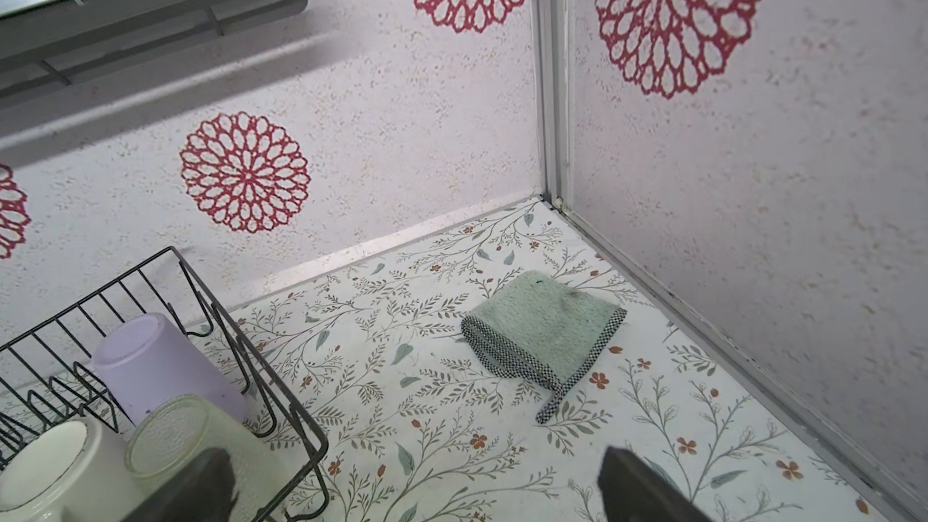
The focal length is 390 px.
Query: If the lilac tumbler were nudged away from the picture's centre line, which way would it travel, left or right? Answer in JSON.
Result: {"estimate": "left"}
Query: As seen from the camera, a string stretched from the gripper to the lilac tumbler would run in which direction, right or left? Answer in JSON.
Result: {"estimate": "left"}
Query: To keep clear of the white mug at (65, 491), should the operator jog the gripper to the right or left, as seen in the camera image? Answer in JSON.
Result: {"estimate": "right"}
Query: When listing objects in order starting from the image's left edge, does the white mug come before or after the gripper? Answer in JSON.
Result: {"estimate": "before"}
